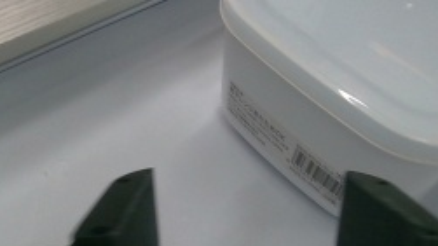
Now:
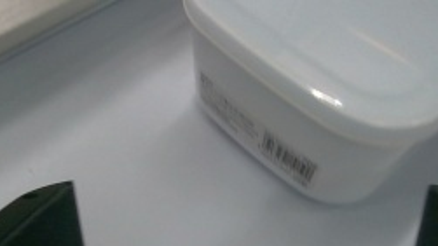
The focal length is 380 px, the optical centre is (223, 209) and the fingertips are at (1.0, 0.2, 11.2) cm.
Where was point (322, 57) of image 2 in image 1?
[362, 68]
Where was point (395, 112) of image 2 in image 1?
out of view
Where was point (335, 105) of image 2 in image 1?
[378, 118]
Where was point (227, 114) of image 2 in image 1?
[256, 126]
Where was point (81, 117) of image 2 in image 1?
[101, 122]
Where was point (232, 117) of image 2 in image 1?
[261, 130]
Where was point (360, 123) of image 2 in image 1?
[404, 138]
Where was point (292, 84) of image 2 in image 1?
[332, 93]
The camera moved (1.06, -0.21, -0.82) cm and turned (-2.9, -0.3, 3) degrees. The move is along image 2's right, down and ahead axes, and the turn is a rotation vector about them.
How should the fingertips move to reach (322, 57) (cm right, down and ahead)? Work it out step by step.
Match in image 1: (362, 68)
Lens distortion: small
With the camera's turn undone = (362, 68) rotated by (2.9, 0.3, -3) degrees = (359, 38)
Shift in x = 359 − 322 = 37 px
Pixels from centre = 359 − 223 = 136 px
Depth = (focal length × move right − pixels from centre × move ahead) / shift = (380 × 1.06 − 136 × (-0.82)) / 37 = (402.8 − (-111.52)) / 37 = 514.32 / 37 = 13.9 cm
Right of the camera = (x − centre x) × depth / focal length = (322 − 223) × 13.9 / 380 = 3.6 cm
Down from the camera = (y − centre y) × depth / focal length = (57 − 209) × 13.9 / 380 = -5.6 cm
From the fingertips = (right, down, depth) − fingertips = (3.6, -5.6, 13.9) − (1.0, 0.2, 11.2) = (2.6, -5.8, 2.7) cm
Between the fingers? no
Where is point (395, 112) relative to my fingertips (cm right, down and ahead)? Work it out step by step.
Match in image 1: out of view, so can't triangulate
Estimated depth ≈ 11.8 cm
Right of the camera = (x − centre x) × depth / focal length = (395 − 223) × 11.8 / 380 = 5.3 cm
Down from the camera = (y − centre y) × depth / focal length = (112 − 209) × 11.8 / 380 = -3.0 cm
From the fingertips = (right, down, depth) − fingertips = (5.3, -3.0, 11.8) − (1.0, 0.2, 11.2) = (4.3, -3.2, 0.6) cm
Between the fingers? no
